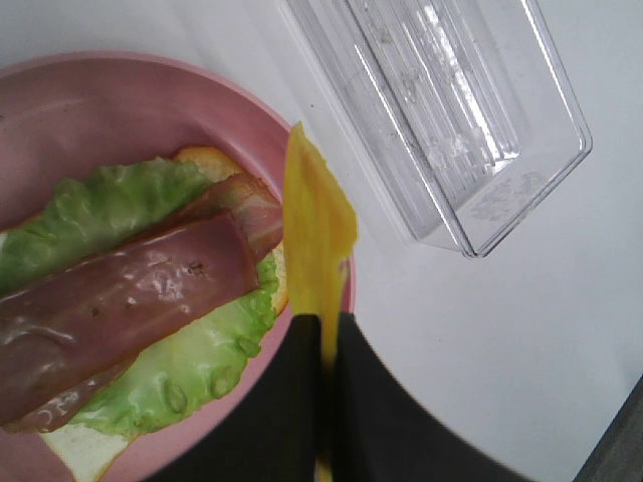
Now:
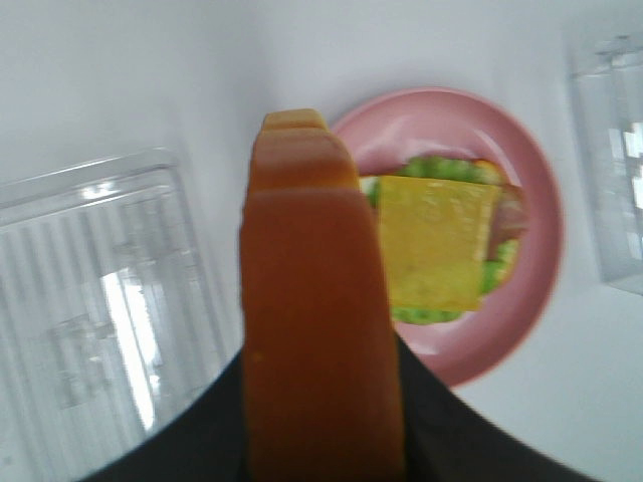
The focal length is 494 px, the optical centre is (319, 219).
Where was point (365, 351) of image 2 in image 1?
on the gripper
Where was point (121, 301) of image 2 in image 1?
out of view
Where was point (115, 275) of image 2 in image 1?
out of view
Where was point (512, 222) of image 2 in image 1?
[265, 226]
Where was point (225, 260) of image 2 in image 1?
out of view
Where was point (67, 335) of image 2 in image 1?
out of view
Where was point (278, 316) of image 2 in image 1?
moved
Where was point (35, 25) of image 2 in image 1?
out of view
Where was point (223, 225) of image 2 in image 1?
out of view
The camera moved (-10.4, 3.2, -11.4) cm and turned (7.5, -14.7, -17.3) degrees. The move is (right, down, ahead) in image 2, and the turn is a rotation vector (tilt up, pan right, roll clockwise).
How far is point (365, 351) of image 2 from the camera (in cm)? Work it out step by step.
Match in image 1: it moves with the camera, so can't triangulate
Depth by eye ≈ 6.2 cm
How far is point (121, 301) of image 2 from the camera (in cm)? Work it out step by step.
Match in image 1: out of view, so can't triangulate
Depth by eye ≈ 31.2 cm
